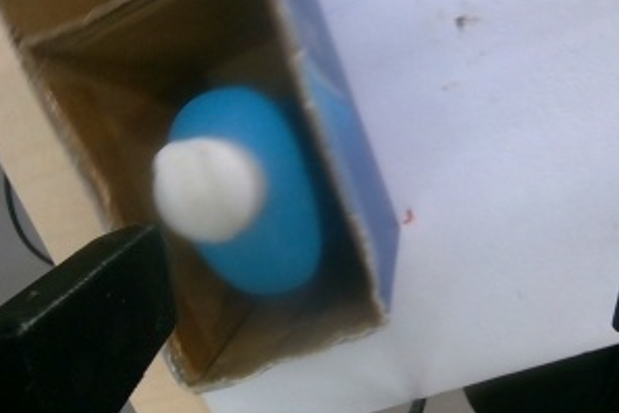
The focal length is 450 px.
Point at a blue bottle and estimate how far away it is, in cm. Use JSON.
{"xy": [252, 208], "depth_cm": 14.4}
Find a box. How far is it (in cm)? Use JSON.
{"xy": [345, 181], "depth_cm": 16.7}
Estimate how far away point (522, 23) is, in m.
0.29
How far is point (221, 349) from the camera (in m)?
0.22
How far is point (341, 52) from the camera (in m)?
0.31
